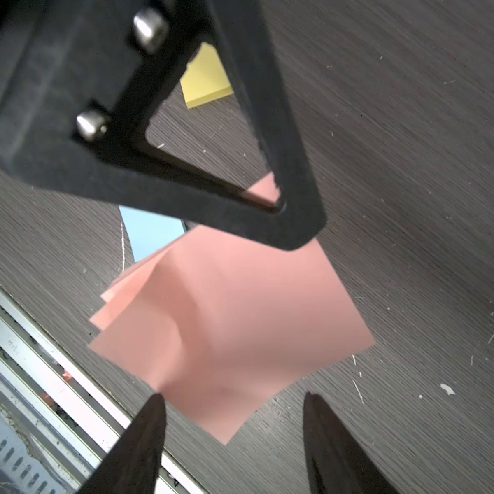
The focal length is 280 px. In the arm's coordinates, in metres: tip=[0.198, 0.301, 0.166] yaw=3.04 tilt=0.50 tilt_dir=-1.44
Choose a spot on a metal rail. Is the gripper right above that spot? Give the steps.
Metal rail: pixel (30, 325)
Spot straight below the gripper: (247, 381)
Error right in the image ≈ -0.227 m
Error up in the image ≈ -0.015 m (measured parallel to the ground, though from here the point appears above the landing spot)
Image right, in the arm's axes = (cos(yaw), sin(yaw)) = (cos(3.04), sin(3.04)) = (-0.995, 0.101)
Image up, in the arm's axes = (-sin(yaw), cos(yaw)) = (-0.101, -0.995)
Move = error right × image right + error up × image up = -0.227 × (-0.995, 0.101) + (-0.015) × (-0.101, -0.995) = (0.227, -0.008) m
Goal = tip + move = (0.198, 0.301) + (0.227, -0.008) = (0.425, 0.293) m
Length of the move = √(0.227² + (-0.008)²) = 0.227 m
Lined up (within 0.02 m)? 0.227 ≥ 0.02, so no
